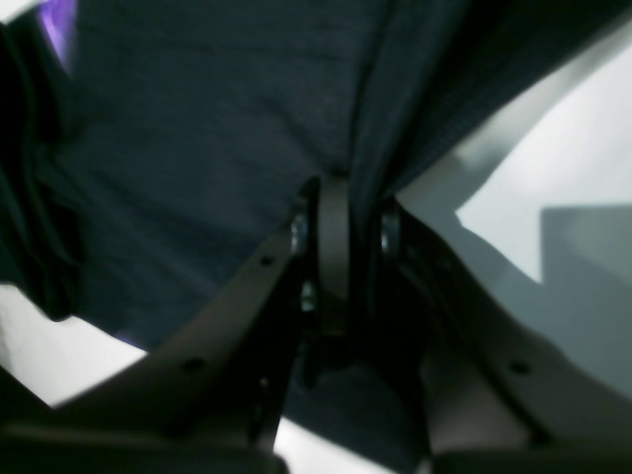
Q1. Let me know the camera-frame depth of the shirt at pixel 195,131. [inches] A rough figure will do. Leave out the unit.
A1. 6

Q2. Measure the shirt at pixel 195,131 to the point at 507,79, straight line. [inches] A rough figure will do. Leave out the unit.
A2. 5

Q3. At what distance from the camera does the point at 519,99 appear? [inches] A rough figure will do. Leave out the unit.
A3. 4

